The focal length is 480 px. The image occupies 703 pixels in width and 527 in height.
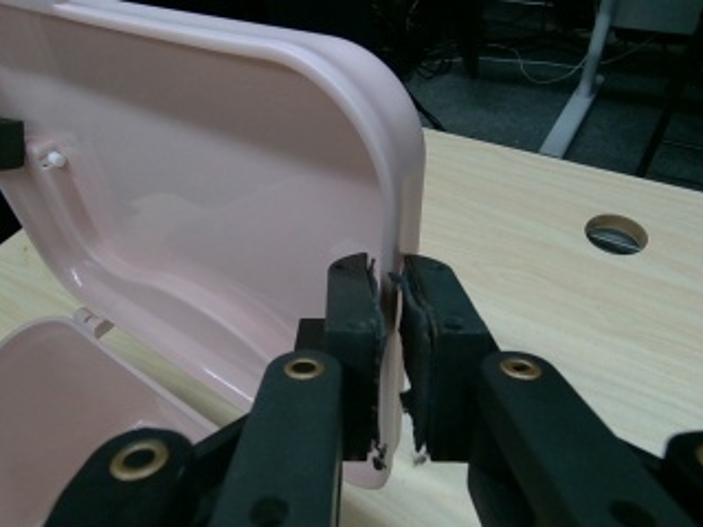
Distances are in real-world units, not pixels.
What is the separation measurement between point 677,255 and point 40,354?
0.469 m

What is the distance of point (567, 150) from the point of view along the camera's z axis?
58.02 inches

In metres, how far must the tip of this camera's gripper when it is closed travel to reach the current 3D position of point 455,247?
0.329

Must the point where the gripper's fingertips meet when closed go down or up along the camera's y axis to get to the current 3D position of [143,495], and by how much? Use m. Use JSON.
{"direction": "down", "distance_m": 0.019}

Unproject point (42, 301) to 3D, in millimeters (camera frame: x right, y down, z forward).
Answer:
(-288, 36, 439)

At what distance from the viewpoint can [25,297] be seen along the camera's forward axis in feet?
1.459

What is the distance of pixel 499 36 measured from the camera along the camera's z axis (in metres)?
1.976

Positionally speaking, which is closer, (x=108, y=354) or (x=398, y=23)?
(x=108, y=354)

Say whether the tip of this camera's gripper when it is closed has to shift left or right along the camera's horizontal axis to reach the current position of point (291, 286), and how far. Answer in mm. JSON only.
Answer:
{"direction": "left", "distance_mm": 30}

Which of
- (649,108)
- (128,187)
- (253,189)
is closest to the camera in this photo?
(253,189)

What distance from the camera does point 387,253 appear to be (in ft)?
0.327

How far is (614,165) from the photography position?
1405mm

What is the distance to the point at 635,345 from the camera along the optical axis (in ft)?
1.144

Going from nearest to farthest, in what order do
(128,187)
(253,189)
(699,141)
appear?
1. (253,189)
2. (128,187)
3. (699,141)

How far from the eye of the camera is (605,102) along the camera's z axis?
1.608 m

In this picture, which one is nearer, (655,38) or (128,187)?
(128,187)

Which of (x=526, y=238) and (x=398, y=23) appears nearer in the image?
(x=526, y=238)

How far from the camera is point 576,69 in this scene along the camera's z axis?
1746 millimetres

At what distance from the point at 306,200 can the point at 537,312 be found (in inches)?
10.91

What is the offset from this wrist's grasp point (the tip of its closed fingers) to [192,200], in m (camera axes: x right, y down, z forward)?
(-0.072, -0.032, 0.083)

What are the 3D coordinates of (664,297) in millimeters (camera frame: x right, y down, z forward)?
(243, 26, 372)

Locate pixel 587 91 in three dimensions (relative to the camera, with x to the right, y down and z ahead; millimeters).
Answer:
(774, -566, 1568)

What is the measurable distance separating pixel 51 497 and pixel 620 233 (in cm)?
49.5

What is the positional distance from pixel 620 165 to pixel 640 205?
1.120 meters

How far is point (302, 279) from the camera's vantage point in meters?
0.177

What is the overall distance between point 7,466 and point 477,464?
30.6 cm

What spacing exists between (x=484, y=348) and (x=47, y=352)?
274mm
